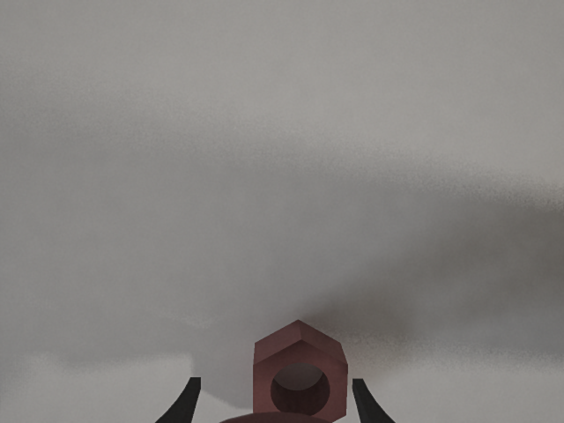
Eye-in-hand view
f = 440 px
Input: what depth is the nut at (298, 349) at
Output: around 176 millimetres
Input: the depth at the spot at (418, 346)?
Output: around 199 millimetres
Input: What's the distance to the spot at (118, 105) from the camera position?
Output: around 179 millimetres
